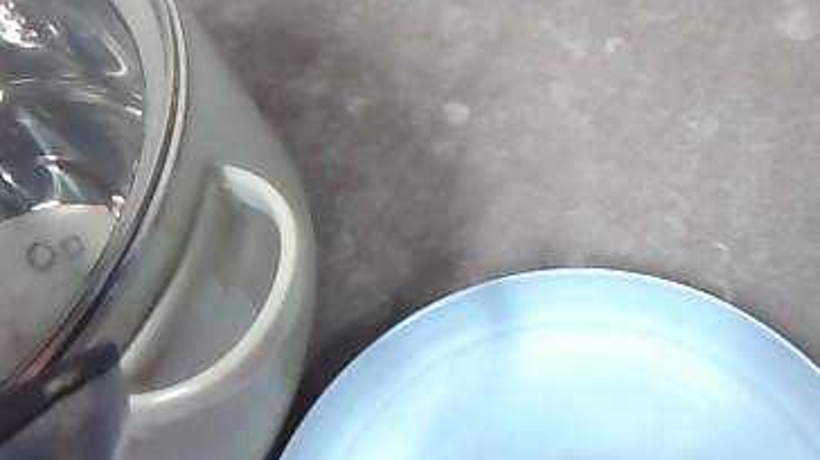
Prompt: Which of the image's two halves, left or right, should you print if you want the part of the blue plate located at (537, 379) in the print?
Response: Right

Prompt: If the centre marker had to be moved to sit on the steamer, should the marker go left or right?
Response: Left

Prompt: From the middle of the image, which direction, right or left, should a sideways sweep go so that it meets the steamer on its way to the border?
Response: Left

